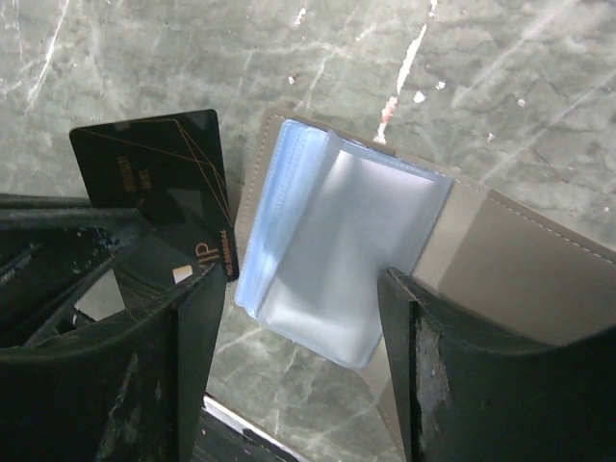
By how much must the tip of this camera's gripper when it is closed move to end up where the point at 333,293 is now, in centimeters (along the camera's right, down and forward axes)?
(1.1, 1.3, 2.5)

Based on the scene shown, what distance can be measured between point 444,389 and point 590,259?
10.2cm

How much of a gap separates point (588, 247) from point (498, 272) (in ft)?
0.106

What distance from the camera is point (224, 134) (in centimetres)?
17.8

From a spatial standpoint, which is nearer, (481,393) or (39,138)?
(481,393)

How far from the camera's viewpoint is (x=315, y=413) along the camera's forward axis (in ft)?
0.663

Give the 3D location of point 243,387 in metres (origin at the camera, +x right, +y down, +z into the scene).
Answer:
(-0.041, 0.091, 0.215)

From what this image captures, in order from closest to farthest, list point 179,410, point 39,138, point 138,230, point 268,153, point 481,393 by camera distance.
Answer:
point 481,393 < point 179,410 < point 138,230 < point 268,153 < point 39,138

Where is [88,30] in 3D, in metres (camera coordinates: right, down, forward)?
(-0.116, -0.101, 0.191)

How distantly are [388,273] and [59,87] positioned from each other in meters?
0.205

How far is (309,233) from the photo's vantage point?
6.61 inches

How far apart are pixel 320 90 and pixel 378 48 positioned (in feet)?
0.092

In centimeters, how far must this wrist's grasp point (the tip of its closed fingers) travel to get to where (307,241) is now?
2.3

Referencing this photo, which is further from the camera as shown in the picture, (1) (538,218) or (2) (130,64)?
(2) (130,64)

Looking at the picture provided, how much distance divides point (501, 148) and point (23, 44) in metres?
0.251

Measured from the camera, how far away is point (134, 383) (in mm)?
77

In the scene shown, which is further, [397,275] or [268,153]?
[268,153]

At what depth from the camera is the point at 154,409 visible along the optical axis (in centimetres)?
8.7

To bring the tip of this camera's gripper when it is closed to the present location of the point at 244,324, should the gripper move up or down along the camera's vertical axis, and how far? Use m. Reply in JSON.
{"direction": "down", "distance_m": 0.035}

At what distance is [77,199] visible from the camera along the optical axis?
0.144 metres

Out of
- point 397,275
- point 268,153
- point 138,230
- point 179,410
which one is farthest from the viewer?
point 268,153

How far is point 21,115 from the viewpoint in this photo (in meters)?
0.222

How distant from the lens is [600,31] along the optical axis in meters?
0.122

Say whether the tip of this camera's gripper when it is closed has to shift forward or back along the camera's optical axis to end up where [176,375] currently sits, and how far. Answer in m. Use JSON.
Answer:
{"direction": "back", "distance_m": 0.049}

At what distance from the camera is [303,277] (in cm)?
17.6

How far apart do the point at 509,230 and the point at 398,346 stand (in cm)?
6.9

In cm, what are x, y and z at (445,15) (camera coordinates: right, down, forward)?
(4.7, -7.7, 13.6)
